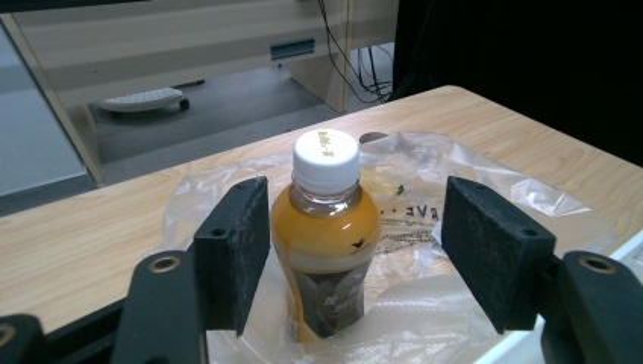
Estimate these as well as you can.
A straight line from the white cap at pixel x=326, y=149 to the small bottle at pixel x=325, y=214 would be 1.2 in long.
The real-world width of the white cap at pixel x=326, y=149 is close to 1.1 in.
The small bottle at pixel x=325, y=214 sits 6.0 in from the camera.
